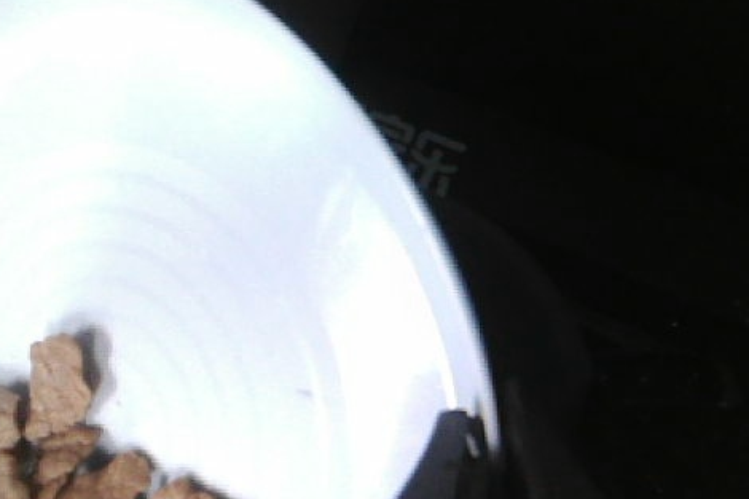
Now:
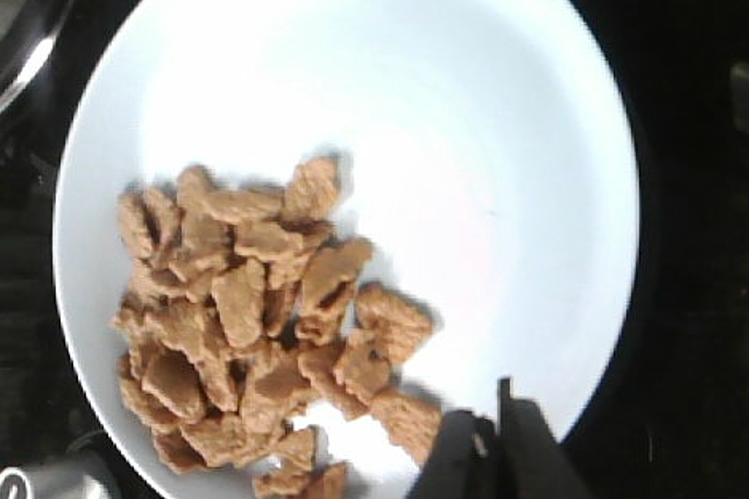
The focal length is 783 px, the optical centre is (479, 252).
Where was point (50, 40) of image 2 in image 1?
out of view
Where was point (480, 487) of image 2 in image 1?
on the gripper
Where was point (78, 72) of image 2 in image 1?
out of view
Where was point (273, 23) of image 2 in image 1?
out of view
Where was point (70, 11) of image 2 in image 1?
out of view
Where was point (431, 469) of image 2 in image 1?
on the gripper
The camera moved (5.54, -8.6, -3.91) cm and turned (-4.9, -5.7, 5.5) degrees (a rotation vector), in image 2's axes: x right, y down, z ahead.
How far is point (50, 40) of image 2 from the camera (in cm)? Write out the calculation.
Match in image 1: out of view, so can't triangulate
Estimated depth ≈ 28.2 cm
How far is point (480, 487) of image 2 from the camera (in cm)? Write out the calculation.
Match in image 1: it moves with the camera, so can't triangulate
Estimated depth ≈ 9.0 cm
